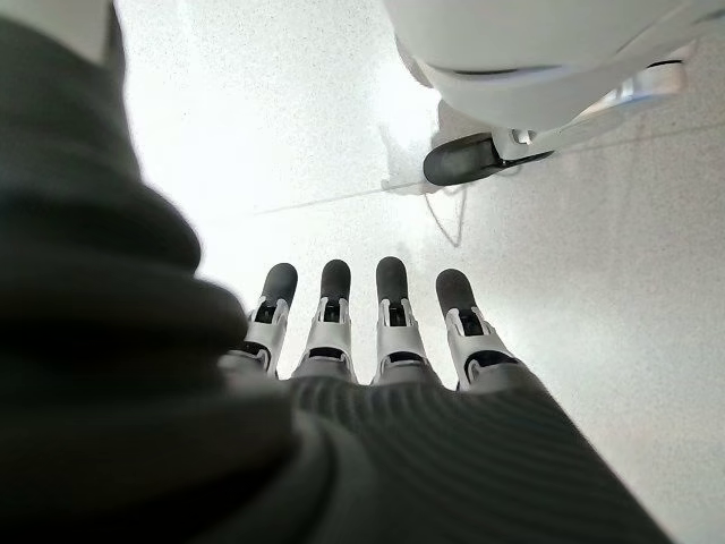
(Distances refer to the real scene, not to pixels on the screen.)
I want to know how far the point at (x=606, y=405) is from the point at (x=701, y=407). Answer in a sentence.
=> The point at (x=606, y=405) and the point at (x=701, y=407) are 122 millimetres apart.
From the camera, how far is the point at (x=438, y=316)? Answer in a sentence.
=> The point at (x=438, y=316) has a depth from the camera of 548 millimetres.
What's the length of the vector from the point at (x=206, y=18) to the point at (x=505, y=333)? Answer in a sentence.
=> Between the point at (x=206, y=18) and the point at (x=505, y=333), the distance is 700 millimetres.
